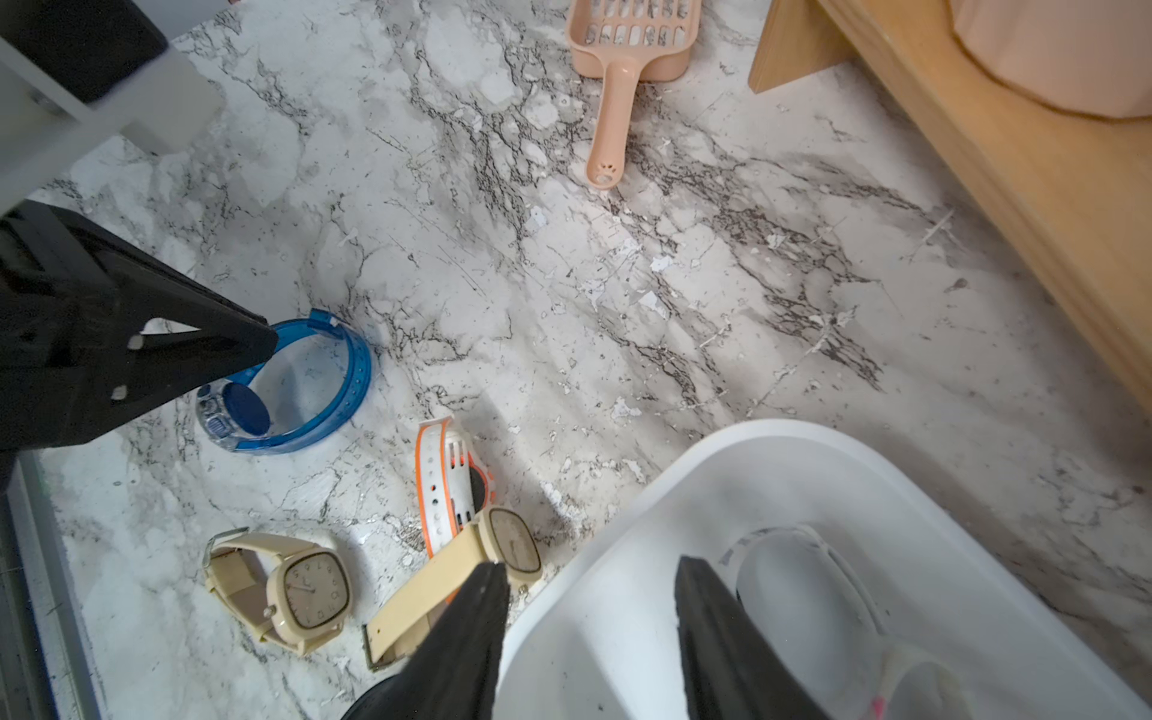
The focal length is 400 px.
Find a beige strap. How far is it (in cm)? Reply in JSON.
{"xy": [402, 623], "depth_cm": 16.0}
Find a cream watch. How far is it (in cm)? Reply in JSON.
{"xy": [293, 608], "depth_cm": 16.7}
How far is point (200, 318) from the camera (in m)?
0.164
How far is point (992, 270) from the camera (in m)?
0.214
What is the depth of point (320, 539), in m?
0.204
